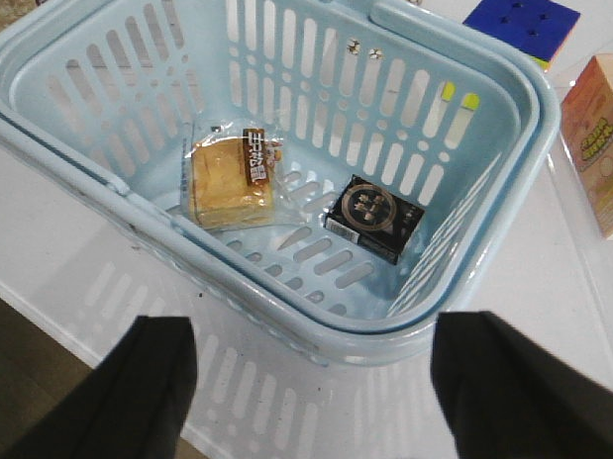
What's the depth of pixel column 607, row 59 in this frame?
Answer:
approximately 45.5 cm
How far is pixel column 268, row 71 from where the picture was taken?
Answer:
approximately 42.9 cm
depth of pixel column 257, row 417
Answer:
approximately 37.6 cm
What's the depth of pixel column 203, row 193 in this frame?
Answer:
approximately 41.3 cm
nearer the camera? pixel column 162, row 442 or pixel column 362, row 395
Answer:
pixel column 162, row 442
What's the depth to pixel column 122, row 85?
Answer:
approximately 38.5 cm
